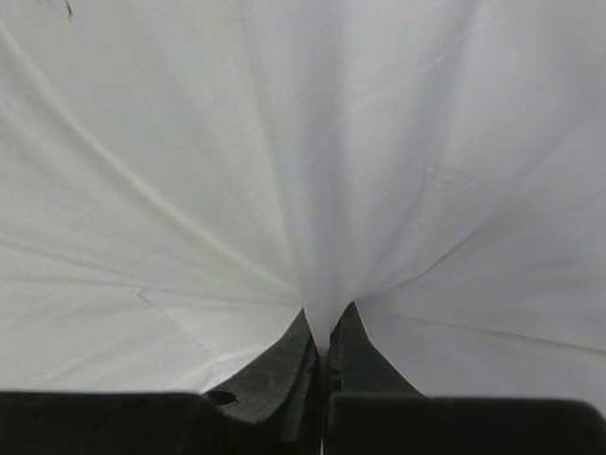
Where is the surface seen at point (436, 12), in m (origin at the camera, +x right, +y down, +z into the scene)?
(0.033, -0.053, 0.119)

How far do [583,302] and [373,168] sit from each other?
8.4 centimetres

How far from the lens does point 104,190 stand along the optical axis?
14.9 cm

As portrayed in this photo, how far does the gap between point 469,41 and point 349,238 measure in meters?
0.06

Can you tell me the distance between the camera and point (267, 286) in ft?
0.51

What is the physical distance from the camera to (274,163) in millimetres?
140

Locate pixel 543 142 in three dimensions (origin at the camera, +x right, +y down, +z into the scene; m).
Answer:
(0.067, -0.024, 0.129)

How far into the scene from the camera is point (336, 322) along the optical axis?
11.9 centimetres

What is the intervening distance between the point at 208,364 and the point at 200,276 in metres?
0.04

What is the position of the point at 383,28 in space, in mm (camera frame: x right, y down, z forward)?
(20, -50, 122)

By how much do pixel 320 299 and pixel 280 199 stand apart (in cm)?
3.3

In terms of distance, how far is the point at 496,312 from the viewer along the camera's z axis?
5.98 inches

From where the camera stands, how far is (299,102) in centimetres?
13.2

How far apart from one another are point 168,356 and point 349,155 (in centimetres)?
9.6

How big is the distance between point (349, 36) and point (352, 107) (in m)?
0.02

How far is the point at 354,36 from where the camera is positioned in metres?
0.12

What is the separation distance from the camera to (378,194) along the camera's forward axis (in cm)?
13.7

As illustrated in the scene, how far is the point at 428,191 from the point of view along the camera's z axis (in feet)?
0.45
